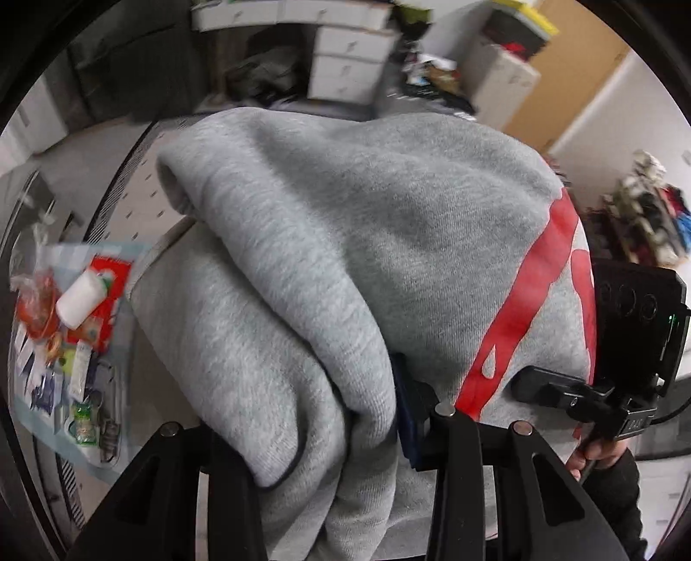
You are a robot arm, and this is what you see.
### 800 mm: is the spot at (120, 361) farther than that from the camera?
no

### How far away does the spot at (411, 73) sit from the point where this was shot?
about 89.0 cm

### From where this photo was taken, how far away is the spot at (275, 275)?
about 7.9 cm

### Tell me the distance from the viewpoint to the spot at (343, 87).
about 107.5 cm

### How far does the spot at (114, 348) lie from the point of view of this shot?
about 34.7 cm

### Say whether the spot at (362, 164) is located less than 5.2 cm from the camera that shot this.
no

